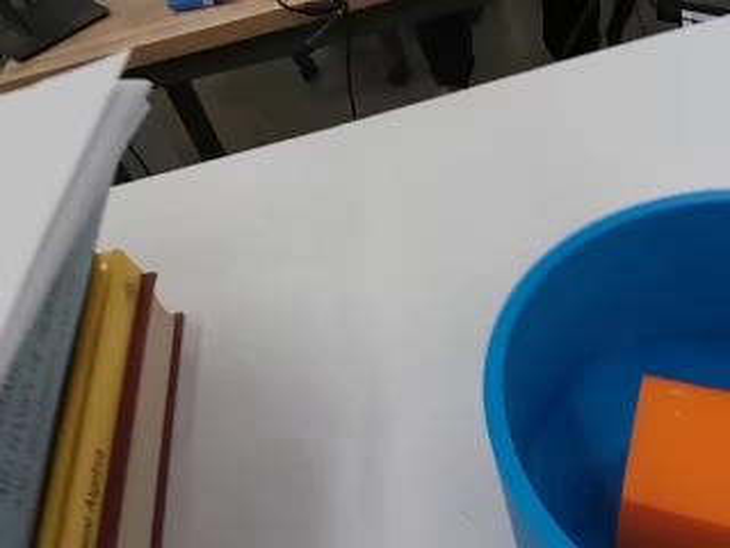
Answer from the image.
### Give me the range from the camera to the block located at 678,469. A rough figure will do. Reply in plain English.
Somewhere near 22 cm.

### ok so the spot at pixel 541,243 and the book spines located at 110,400, which one is further away from the camera in this shot
Reply in plain English.
That would be the spot at pixel 541,243.

### Tell which is farther away: the spot at pixel 5,389 or the spot at pixel 623,371. Reply in plain English.
The spot at pixel 623,371 is further away.

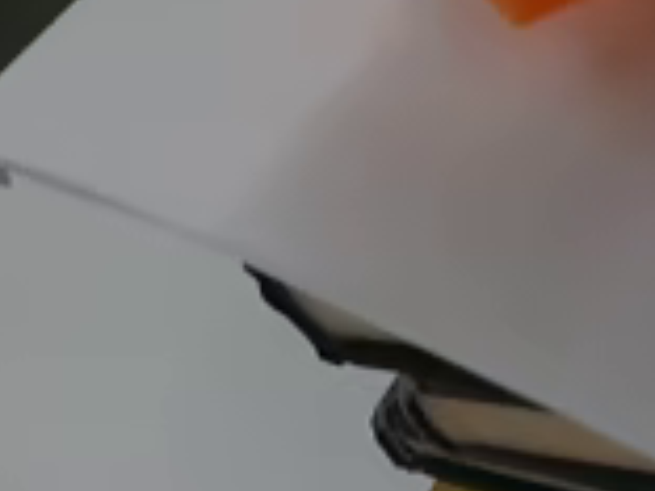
### Give me the range from the camera to the spot at pixel 128,430. A rough figure will do. Reply in plain English.
Somewhere near 39 cm.

### ok so the spot at pixel 430,115 and the spot at pixel 123,400, which one is further away from the camera in this shot
Reply in plain English.
That would be the spot at pixel 123,400.

### Tell which is farther away: the spot at pixel 279,182 or the spot at pixel 10,417. Reply in plain English.
The spot at pixel 10,417 is further away.

